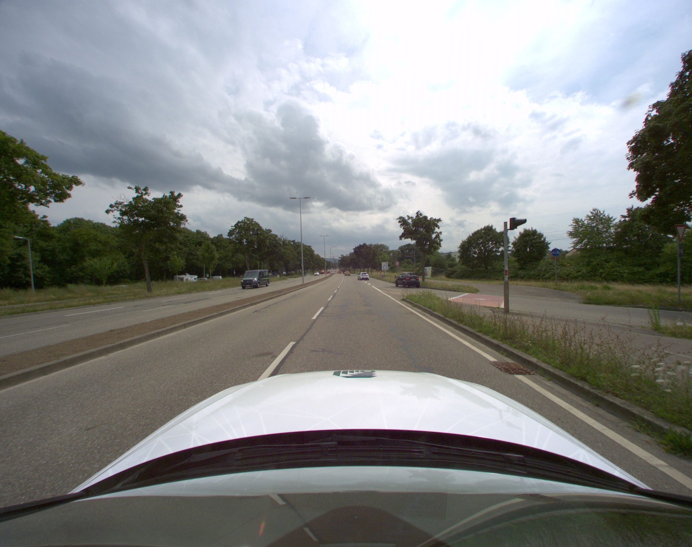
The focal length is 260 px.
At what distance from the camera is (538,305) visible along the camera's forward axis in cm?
1183

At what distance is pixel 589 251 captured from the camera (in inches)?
1733

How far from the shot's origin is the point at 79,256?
37581 mm

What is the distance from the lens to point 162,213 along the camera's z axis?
21807 millimetres

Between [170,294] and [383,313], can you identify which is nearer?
[383,313]

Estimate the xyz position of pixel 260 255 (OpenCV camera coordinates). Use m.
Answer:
(-20.50, -3.71, 58.44)

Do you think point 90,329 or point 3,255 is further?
point 3,255

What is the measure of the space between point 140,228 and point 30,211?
6808 mm

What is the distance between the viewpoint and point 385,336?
20.4 feet

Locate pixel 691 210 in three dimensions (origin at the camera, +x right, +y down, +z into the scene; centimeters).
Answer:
(1692, -300, 1285)

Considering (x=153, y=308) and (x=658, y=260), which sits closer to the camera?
(x=153, y=308)

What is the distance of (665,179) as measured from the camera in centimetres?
1116

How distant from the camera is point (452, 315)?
7.90 meters

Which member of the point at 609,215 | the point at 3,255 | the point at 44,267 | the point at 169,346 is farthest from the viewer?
the point at 609,215

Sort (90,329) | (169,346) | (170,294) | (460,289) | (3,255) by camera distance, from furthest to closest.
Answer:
(3,255) → (170,294) → (460,289) → (90,329) → (169,346)

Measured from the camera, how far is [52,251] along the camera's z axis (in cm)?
3394

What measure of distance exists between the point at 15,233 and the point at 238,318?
40.3 metres

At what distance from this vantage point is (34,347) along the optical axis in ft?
19.3

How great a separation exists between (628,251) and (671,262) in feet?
18.5

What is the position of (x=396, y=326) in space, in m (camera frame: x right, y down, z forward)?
(1.27, 1.51, 7.28)

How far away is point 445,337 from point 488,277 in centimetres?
5481

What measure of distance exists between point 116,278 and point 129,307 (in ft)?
151

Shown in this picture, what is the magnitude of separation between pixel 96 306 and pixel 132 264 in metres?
55.7
